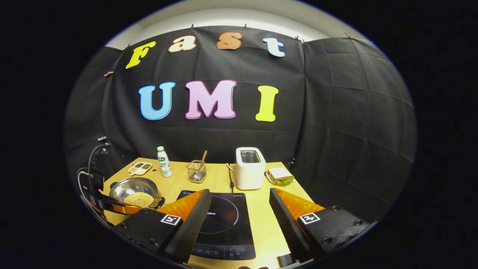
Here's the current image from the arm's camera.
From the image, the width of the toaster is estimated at 5.1 inches.
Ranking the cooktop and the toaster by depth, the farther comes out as the toaster.
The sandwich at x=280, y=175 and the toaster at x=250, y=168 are 8.1 inches apart.
